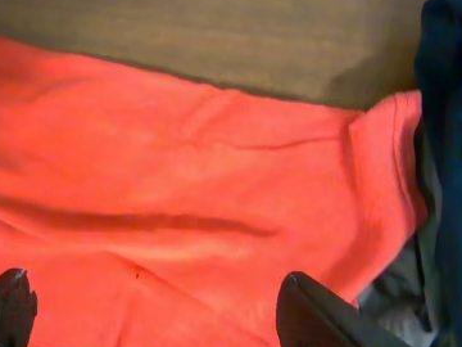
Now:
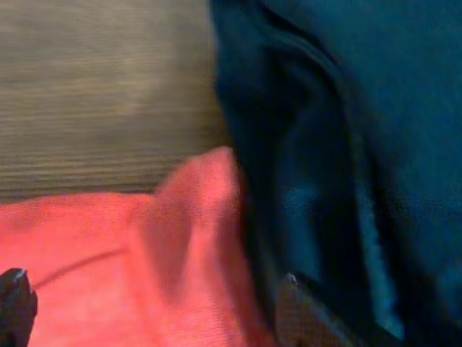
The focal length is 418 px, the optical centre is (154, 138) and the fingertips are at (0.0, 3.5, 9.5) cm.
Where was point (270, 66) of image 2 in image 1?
[457, 52]
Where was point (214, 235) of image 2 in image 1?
[402, 135]
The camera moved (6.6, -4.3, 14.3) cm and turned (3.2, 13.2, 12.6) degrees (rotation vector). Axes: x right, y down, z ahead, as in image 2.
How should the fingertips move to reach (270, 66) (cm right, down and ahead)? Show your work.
Match in image 1: (457, 52)
Lens distortion: small, but the shift is too small to rely on once the turn is undone
Estimated depth ≈ 12.6 cm
Right of the camera = (x − centre x) × depth / focal length = (270 − 154) × 12.6 / 418 = 3.5 cm
Down from the camera = (y − centre y) × depth / focal length = (66 − 138) × 12.6 / 418 = -2.2 cm
From the fingertips = (right, down, depth) − fingertips = (3.5, -2.2, 12.6) − (0.0, 3.5, 9.5) = (3.5, -5.7, 3.1) cm
If I closed now, would that point be between the fingertips? no
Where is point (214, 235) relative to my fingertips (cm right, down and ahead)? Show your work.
Match in image 1: (402, 135)
Lens distortion: small
Corrected for the turn = (402, 135) rotated by (-3.2, -13.2, -12.6) degrees = (283, 119)
Disparity in y = 119 − 235 = -116 px
Pixels from centre = 119 − 138 = -19 px
Depth = (focal length × move down − pixels from centre × move ahead) / disparity = (418 × (-4.3) − (-19) × 14.3) / (-116) = (-1797.4 − (-271.7)) / (-116) = -1525.7 / (-116) = 13.2 cm
Right of the camera = (x − centre x) × depth / focal length = (214 − 154) × 13.2 / 418 = 1.9 cm
Down from the camera = (y − centre y) × depth / focal length = (235 − 138) × 13.2 / 418 = 3.1 cm
From the fingertips = (right, down, depth) − fingertips = (1.9, 3.1, 13.2) − (0.0, 3.5, 9.5) = (1.9, -0.4, 3.7) cm
If I closed now, would that point be between the fingertips? no
